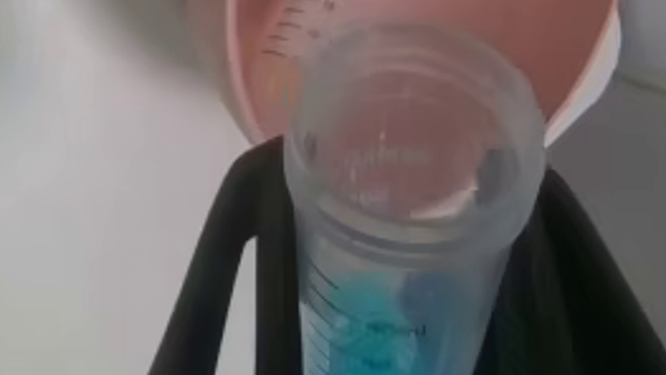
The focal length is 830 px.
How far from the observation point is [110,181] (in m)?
0.28

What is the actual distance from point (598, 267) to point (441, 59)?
39mm

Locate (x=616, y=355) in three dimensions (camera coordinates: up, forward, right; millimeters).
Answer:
(-18, 89, 31)

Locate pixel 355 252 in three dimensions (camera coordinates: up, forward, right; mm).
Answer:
(-8, 104, 3)

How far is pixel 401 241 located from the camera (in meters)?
0.10

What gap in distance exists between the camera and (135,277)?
30.0cm

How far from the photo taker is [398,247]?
10.3cm

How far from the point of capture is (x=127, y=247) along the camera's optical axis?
0.29 meters

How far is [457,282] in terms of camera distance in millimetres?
106

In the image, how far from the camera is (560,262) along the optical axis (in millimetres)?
101

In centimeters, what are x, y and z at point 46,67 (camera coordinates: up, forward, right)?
(3.6, 24.7, -8.6)

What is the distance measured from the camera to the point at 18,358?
0.28m

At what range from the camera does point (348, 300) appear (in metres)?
0.11

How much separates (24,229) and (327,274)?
0.18 m
